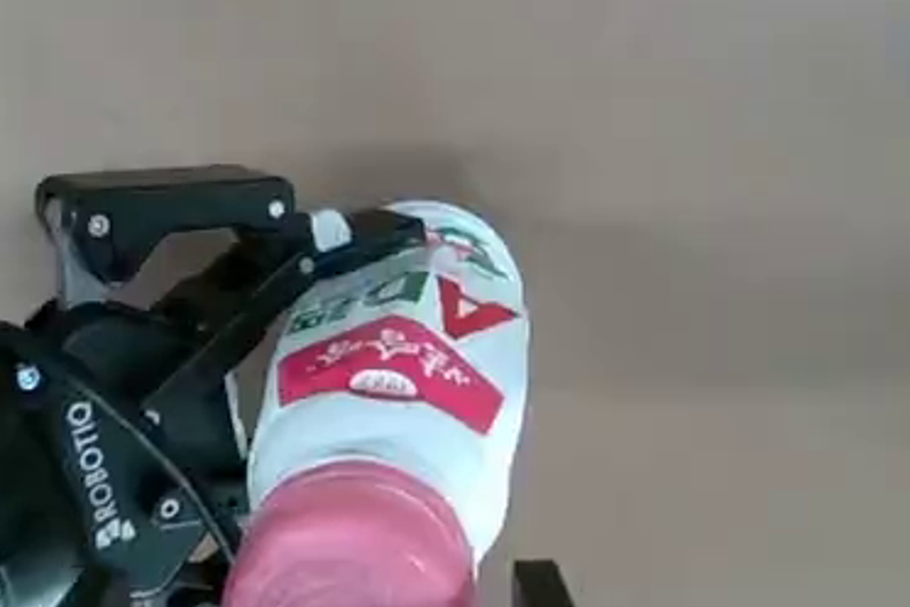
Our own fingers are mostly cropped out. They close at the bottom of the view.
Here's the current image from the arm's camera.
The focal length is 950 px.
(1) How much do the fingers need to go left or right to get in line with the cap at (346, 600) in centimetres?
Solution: Right by 0.3 centimeters
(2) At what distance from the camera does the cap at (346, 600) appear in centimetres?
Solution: 14.6 centimeters
